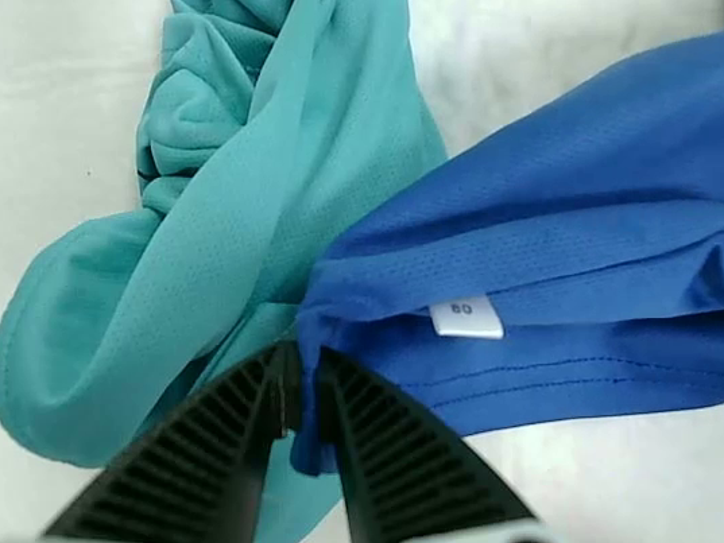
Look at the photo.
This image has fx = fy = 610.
Operator: Depth reading at pixel (135, 262)?
1) 0.16 meters
2) 0.31 meters
3) 0.08 meters
4) 0.58 meters
Robot: 1
Operator: Determine whether pixel (49, 177) is positioned at a distance of less than 0.5 meters from the camera.
1) Yes
2) No
Robot: 1
Operator: between pixel (521, 43) and pixel (97, 143) which is further from camera
1) pixel (521, 43)
2) pixel (97, 143)
Robot: 2
Operator: Is pixel (246, 394) further away from the camera than pixel (177, 380)?
1) Yes
2) No
Robot: 2
Operator: In three-dimensional space, how far apart are pixel (135, 262) and pixel (177, 380)?
1) 0.02 meters
2) 0.03 meters
Robot: 2
Operator: How far back from the lens is pixel (401, 488)?
1) 0.06 meters
2) 0.09 meters
Robot: 2
